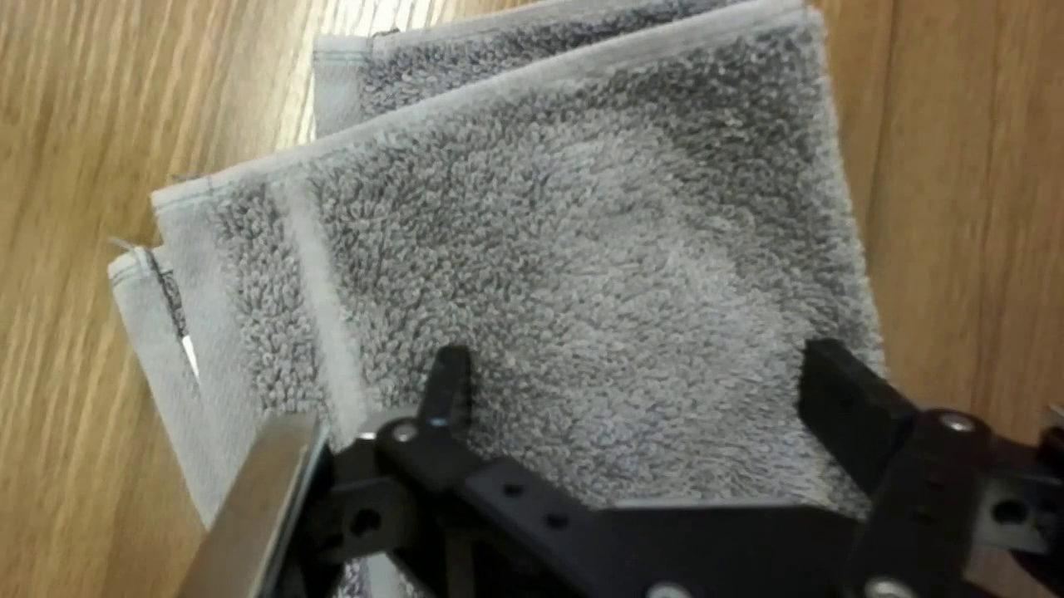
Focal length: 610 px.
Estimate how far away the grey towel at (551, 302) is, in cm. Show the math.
True span ≈ 16.2 cm
Edge pixels: (274, 353), (858, 246)
Span in pixels = √((858 − 274)² + (353 − 246)²) = 594 px
Depth = focal length × true span / span in pixels = 610 × 16.2 / 594 = 16.6 cm
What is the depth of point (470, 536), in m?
0.09
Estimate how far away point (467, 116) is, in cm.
16.4
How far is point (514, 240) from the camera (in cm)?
16.6
